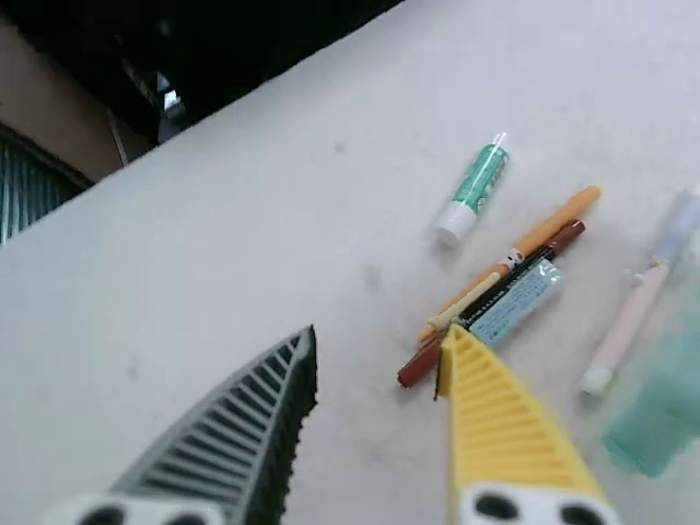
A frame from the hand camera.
What's the 3D distance the white pen at 626,328 to the orange pencil at 541,232? Answer in a sentence.
=> Measured in 3D, the distance from the white pen at 626,328 to the orange pencil at 541,232 is 2.7 inches.
Tell me the distance from the viewpoint to the green glue stick at 473,191. Answer in a sentence.
=> The estimated depth of the green glue stick at 473,191 from the camera is 12.0 inches.
From this vantage point, how far off is the brown pen at 413,370? Answer in a sentence.
=> The distance between the camera and the brown pen at 413,370 comes out to 10.5 inches.
which one is more distant the spot at 611,167 or the pale blue block at 514,306
Answer in a sentence.
=> When the spot at 611,167 and the pale blue block at 514,306 are compared by camera distance, the farther is the spot at 611,167.
At what distance from the camera does the spot at 444,51 appear? Answer in a sentence.
=> Relative to the camera, the spot at 444,51 sits at a depth of 15.6 inches.
camera to the orange pencil at 541,232 longer than camera to the spot at 658,474?
=> yes
Which object has the greater depth, the white pen at 626,328 or the spot at 697,105? Answer in a sentence.
=> Depth comparison of the white pen at 626,328 and the spot at 697,105: the farther is the spot at 697,105.
